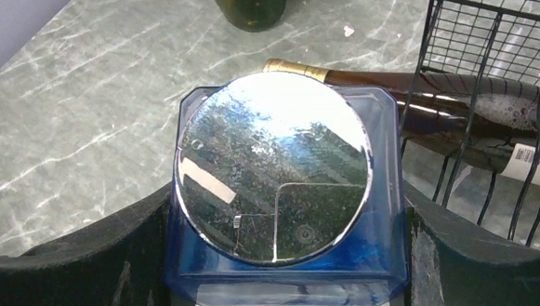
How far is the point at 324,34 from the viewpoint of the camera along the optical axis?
42.2cm

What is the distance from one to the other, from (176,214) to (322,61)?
0.34 m

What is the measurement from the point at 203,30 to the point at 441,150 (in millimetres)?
296

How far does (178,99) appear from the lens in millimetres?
448

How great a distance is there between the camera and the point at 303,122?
9.5 centimetres

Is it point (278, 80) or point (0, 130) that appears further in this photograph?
point (0, 130)

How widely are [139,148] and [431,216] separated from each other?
1.286 feet

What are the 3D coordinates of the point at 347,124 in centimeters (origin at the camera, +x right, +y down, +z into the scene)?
(1.8, -0.7, 9.3)

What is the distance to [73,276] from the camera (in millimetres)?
66

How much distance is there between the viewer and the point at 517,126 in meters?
0.27

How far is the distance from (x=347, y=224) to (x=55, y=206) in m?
0.44

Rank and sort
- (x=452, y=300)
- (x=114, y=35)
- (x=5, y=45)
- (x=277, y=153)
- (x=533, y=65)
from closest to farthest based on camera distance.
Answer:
(x=452, y=300)
(x=277, y=153)
(x=533, y=65)
(x=114, y=35)
(x=5, y=45)

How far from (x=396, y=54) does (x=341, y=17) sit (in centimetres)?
7.5

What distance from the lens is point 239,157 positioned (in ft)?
0.31

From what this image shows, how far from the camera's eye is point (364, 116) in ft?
0.36

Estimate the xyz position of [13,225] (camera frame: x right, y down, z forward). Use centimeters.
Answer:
(-26.9, 7.5, 45.8)

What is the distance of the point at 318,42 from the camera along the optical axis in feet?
1.38

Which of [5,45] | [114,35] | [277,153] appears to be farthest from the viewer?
[5,45]

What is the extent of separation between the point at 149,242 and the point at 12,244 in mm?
436

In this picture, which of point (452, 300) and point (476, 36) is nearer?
point (452, 300)

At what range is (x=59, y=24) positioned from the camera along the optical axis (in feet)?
1.72

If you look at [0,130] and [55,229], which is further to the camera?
[0,130]

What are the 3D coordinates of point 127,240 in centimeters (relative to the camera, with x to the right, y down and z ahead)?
(-2.8, 1.7, 8.6)
